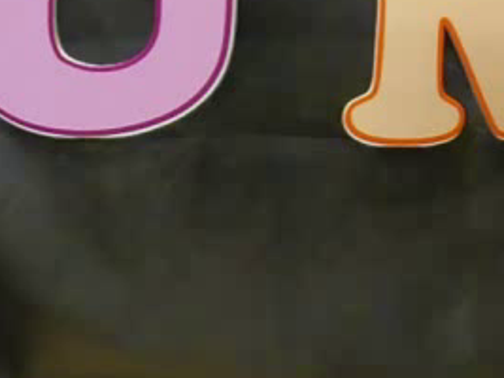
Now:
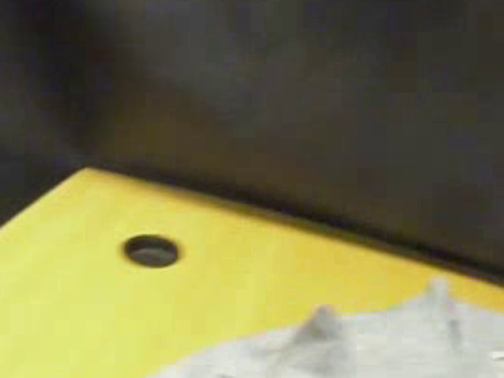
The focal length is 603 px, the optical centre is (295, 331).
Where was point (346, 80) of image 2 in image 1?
[208, 275]
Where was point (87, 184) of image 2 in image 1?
out of view
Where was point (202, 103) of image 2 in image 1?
[98, 318]
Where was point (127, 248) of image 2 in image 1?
out of view
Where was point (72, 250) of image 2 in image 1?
out of view
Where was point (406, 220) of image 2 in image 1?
out of view
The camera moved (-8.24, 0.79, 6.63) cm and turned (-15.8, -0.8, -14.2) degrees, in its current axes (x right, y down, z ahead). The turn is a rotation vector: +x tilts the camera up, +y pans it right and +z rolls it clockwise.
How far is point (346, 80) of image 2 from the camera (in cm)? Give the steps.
Match in image 1: (208, 275)
Lens distortion: too large to triangulate
Estimated depth ~ 46.9 cm
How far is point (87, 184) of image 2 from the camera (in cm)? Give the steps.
Match in image 1: out of view, so can't triangulate
Estimated depth ~ 55.2 cm
